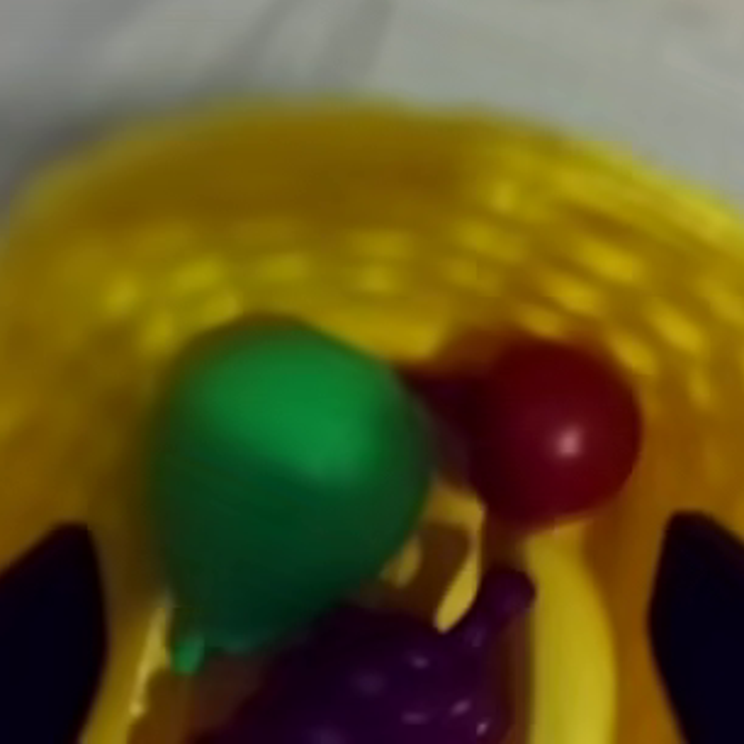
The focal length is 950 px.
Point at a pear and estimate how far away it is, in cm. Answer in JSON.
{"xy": [280, 468], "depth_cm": 20.6}
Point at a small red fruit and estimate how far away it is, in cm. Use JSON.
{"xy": [553, 431], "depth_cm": 22.9}
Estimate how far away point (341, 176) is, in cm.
20.3
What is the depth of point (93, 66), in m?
0.316
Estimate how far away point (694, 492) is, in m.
0.222
